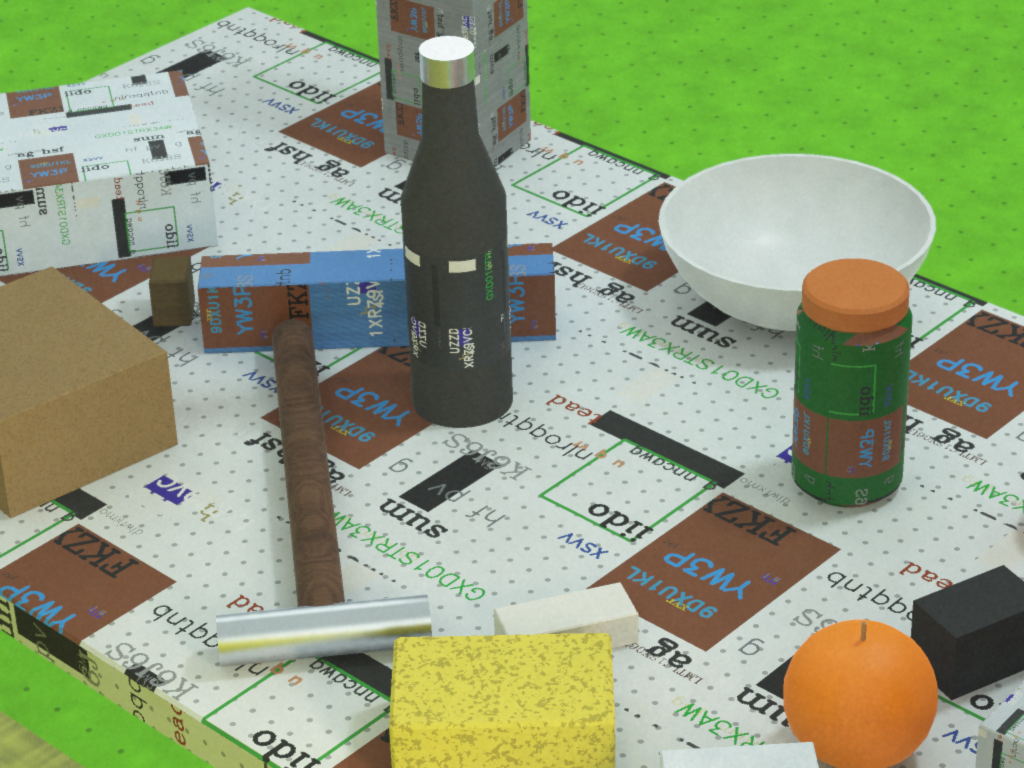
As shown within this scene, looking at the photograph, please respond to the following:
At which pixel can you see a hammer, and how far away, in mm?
[313, 542], 1457 mm

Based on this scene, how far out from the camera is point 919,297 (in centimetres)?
169.7

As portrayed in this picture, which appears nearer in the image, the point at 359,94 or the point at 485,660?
the point at 485,660

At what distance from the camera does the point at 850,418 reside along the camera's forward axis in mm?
1473

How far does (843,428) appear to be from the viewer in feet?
4.847

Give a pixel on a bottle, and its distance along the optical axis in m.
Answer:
[455, 252], 1.525 m

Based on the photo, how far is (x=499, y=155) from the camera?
1.854 m

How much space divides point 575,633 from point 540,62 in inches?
101.46

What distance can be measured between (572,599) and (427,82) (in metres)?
0.297

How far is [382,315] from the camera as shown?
65.10 inches

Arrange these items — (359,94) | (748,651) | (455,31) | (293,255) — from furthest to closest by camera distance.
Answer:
(359,94) → (455,31) → (293,255) → (748,651)

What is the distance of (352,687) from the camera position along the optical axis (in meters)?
1.394

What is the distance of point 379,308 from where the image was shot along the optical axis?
1.651 m

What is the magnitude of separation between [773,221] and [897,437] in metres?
0.286

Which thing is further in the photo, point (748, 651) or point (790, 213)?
point (790, 213)

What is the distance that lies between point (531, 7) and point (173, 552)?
262.0cm

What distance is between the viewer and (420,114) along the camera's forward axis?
1.840 meters

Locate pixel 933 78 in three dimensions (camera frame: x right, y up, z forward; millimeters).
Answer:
(589, 427, 3795)

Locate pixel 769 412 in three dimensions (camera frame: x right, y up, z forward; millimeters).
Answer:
(151, -17, 1594)
